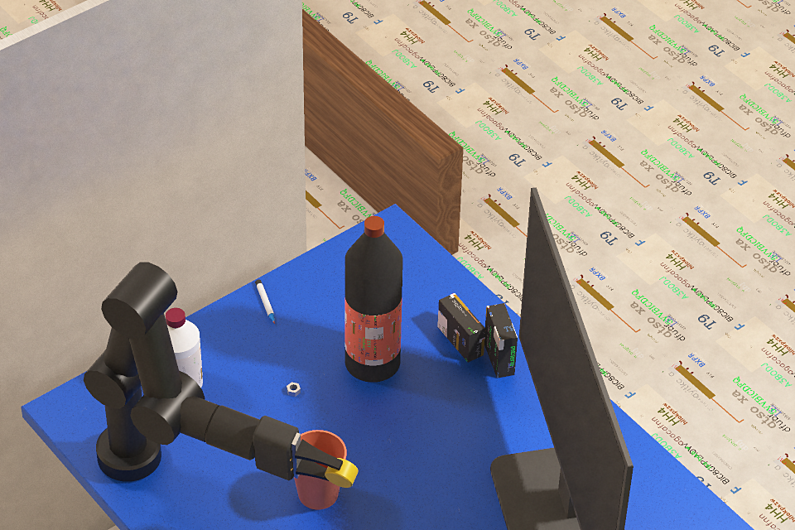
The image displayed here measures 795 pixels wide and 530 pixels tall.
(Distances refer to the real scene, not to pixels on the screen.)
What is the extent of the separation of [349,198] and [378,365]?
4.937ft

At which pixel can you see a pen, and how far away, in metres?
(265,300), 3.682 metres

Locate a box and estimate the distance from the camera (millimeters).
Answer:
[461,327], 3576 millimeters

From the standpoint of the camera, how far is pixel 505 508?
11.148 ft

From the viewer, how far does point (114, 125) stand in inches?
145.95

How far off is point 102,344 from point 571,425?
111.8cm

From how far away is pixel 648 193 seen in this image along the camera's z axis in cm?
504.8

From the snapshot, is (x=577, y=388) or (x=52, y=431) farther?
(x=52, y=431)

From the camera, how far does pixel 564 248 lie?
16.164ft

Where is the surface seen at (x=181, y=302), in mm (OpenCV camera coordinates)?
(-389, 68, 4106)

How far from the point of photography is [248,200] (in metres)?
4.052

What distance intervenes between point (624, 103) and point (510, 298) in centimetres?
68.1

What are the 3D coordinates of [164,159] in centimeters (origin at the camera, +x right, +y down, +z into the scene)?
(-39.3, -17.8, 383.8)

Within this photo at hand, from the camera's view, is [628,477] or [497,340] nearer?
[628,477]

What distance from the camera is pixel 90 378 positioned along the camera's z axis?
329.5cm

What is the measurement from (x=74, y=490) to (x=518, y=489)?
1.134 metres

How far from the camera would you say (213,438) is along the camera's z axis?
3.206m

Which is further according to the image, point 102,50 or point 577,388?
point 102,50

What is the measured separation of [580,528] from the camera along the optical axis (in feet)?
11.068
